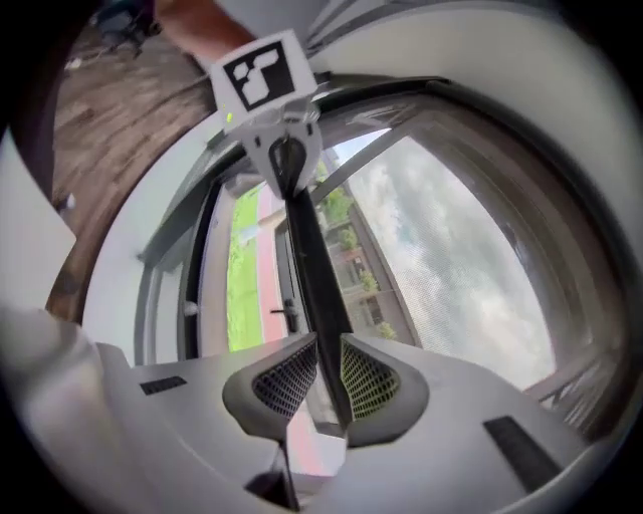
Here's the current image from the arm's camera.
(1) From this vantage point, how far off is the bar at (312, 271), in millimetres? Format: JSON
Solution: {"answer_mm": 157}
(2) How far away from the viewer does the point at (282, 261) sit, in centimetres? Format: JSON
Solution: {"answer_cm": 62.0}
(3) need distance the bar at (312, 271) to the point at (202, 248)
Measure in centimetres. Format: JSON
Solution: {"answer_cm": 34.3}
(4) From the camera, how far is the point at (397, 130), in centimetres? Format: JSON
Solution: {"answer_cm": 38.3}
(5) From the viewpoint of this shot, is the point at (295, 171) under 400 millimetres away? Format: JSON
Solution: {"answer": true}
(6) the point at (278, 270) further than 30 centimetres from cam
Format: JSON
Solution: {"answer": true}
